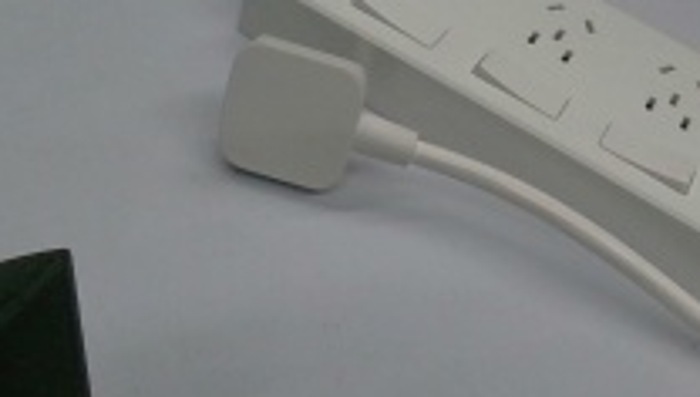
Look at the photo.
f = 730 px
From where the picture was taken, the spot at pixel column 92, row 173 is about 201mm away.
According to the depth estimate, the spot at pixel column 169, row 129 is 217mm from the camera.
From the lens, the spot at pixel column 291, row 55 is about 194mm away.
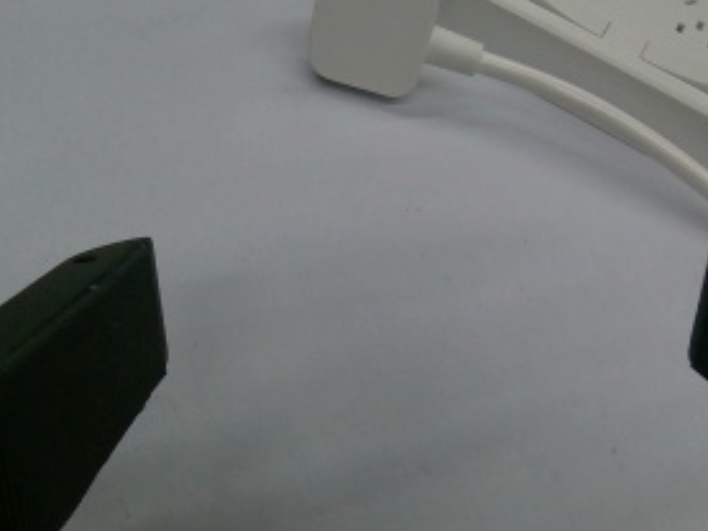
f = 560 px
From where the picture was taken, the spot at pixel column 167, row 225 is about 142mm away.
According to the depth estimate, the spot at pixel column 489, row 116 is 186mm from the camera.
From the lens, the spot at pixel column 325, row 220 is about 150mm away.
